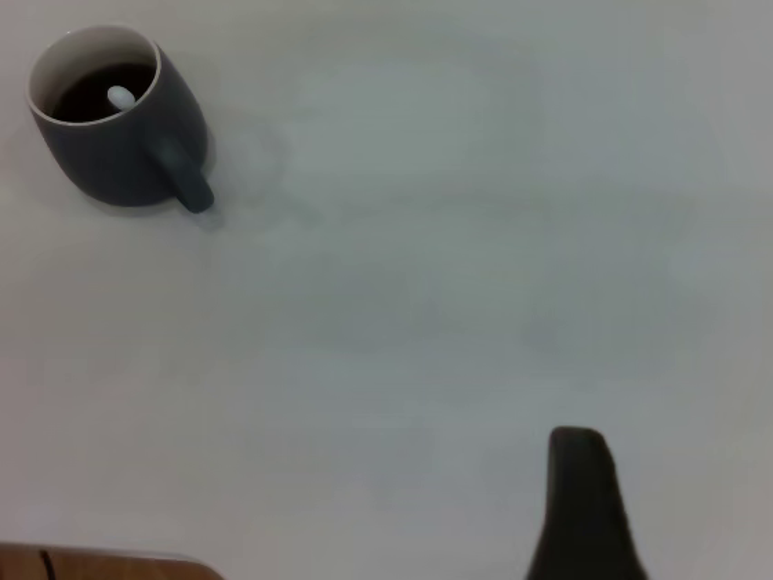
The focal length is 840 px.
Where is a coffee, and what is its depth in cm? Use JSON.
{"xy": [84, 102], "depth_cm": 53.2}
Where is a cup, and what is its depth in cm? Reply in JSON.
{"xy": [135, 158], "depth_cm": 51.8}
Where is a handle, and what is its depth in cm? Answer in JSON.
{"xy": [167, 152], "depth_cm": 51.1}
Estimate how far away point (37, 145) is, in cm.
57.4
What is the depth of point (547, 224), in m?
0.541
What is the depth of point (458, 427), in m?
0.477
